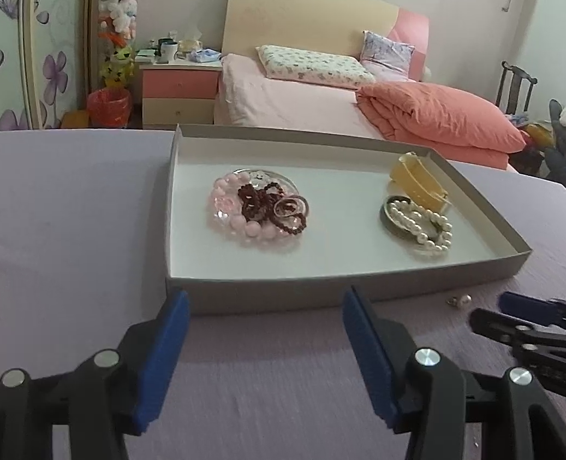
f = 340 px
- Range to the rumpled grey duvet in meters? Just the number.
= rumpled grey duvet not found
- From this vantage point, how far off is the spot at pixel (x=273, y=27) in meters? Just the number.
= 1.823
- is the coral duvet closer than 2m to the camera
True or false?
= true
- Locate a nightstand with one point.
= (x=182, y=90)
